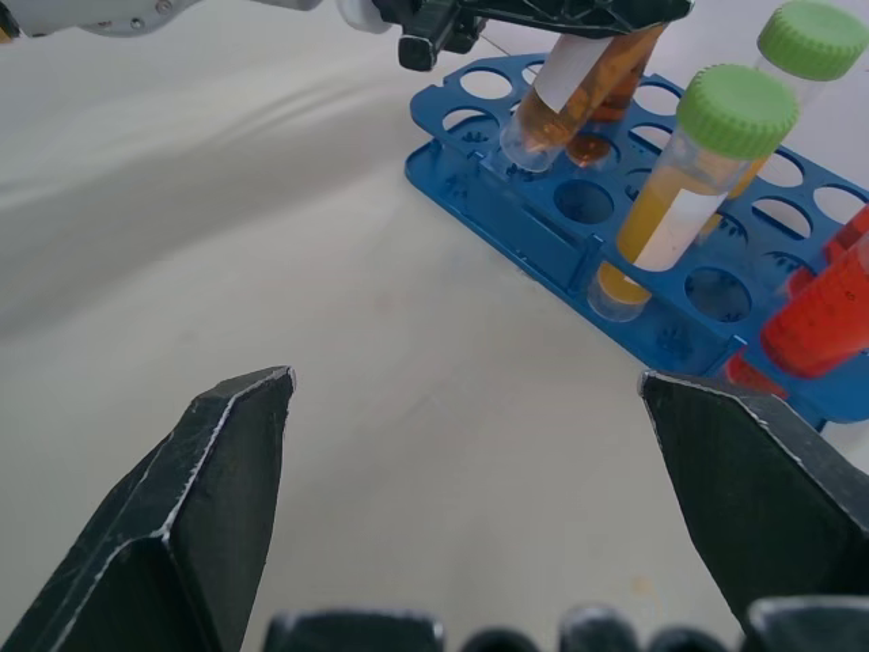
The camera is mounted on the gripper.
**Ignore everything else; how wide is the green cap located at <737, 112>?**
1.3 in

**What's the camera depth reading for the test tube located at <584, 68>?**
8.2 in

